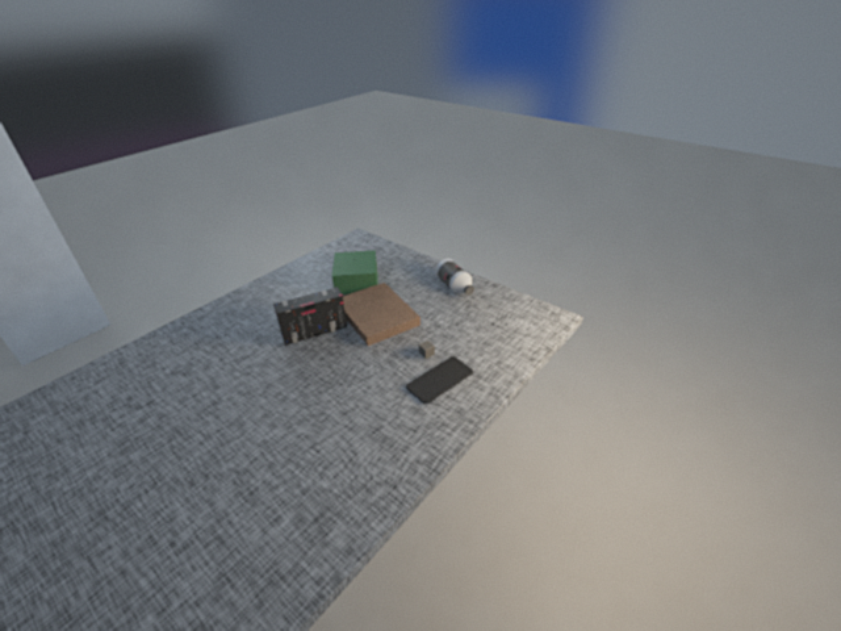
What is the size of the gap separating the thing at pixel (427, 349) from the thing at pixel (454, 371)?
0.04 metres.
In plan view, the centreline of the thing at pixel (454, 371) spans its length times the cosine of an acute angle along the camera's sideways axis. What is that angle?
40 degrees.
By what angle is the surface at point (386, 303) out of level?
0 degrees.
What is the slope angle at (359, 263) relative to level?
0 degrees.
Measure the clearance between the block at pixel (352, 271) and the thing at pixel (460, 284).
0.18 metres.
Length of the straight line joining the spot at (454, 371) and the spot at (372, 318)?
0.28 metres.
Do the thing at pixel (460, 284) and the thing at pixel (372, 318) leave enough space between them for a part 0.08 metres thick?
Yes.
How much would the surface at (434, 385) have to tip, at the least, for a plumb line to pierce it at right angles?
0 degrees.
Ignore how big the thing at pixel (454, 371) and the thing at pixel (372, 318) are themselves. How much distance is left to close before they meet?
0.16 metres.
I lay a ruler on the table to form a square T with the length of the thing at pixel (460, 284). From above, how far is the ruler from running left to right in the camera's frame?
27 degrees.
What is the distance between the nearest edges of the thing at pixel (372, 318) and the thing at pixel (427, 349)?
0.09 metres.
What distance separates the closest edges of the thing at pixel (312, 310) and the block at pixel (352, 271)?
0.12 metres.
